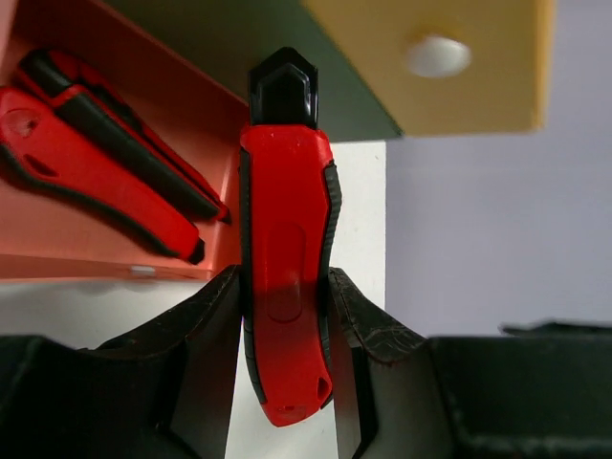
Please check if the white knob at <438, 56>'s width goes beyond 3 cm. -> No.
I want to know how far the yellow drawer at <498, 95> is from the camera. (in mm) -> 165 mm.
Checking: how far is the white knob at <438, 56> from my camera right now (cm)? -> 13.6 cm.
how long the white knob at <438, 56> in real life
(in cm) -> 2.4 cm.
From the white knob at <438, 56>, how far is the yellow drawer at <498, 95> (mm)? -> 48 mm.
